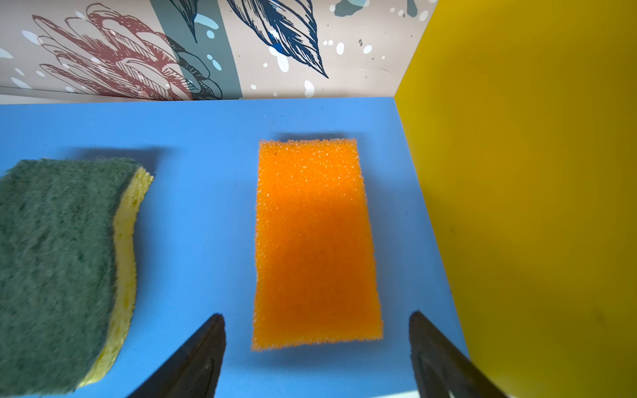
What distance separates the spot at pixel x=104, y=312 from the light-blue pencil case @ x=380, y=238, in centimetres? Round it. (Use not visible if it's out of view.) not visible
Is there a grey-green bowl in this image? No
From this vantage point, how far off is the orange-topped sponge, in centimetres? Round it. (Use not visible if it's out of view.) 13 cm
Range to the spot at pixel x=388, y=231, in centimetres? Round it. 15 cm
Now find how far the spot at pixel x=428, y=304 is from the spot at pixel x=350, y=178. Measure in centimetres. Round it. 9 cm
